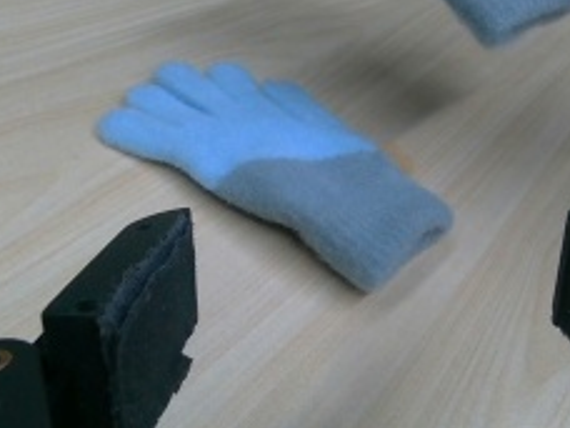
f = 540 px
How far does the camera sit from the point at (291, 401)? Tell me briefly.
Answer: The scene depth at the point at (291, 401) is 15.3 cm.
Depth estimate for the point at (61, 401), please. Use a full sentence.
Answer: Seen from the camera, the point at (61, 401) lies at a depth of 6.8 cm.
How far back from the lens is the point at (176, 411)? Use a full sentence.
Answer: The camera sees the point at (176, 411) at a depth of 14.6 cm.
